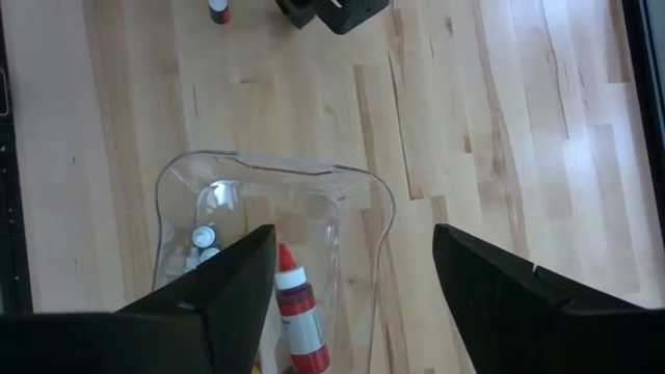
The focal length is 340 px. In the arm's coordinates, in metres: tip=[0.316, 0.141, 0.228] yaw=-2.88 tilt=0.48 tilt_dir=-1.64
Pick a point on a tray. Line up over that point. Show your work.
Tray: pixel (357, 192)
Where the gripper would land: (302, 223)
Error right in the picture ≈ 0.059 m
Error up in the picture ≈ 0.033 m
Picture right, in the arm's axes = (cos(yaw), sin(yaw)) = (cos(-2.88), sin(-2.88)) = (-0.966, -0.259)
Picture up, in the arm's axes = (-sin(yaw), cos(yaw)) = (0.259, -0.966)
Move = error right · picture right + error up · picture up = 0.059 · (-0.966, -0.259) + 0.033 · (0.259, -0.966) = (-0.048, -0.047) m
Goal = tip + move = (0.316, 0.141) + (-0.048, -0.047) = (0.268, 0.094) m
Distance to move = √((-0.048)² + (-0.047)²) = 0.067 m
Lined up already (within 0.02 m)? 0.067 ≥ 0.02, so no
